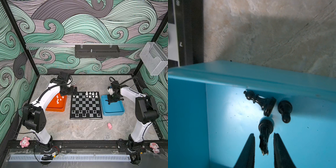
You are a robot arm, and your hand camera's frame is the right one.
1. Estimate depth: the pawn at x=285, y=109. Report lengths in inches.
The depth is 3.9 in.
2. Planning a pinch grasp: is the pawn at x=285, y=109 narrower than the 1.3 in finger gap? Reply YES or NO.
YES
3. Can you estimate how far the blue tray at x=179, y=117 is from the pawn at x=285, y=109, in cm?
9.6 cm or so.
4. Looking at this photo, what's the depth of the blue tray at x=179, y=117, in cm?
It's 8.6 cm away.
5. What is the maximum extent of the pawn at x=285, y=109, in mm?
Probably 22 mm.
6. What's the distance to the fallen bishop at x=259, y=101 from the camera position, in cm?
The fallen bishop at x=259, y=101 sits about 10.3 cm away.
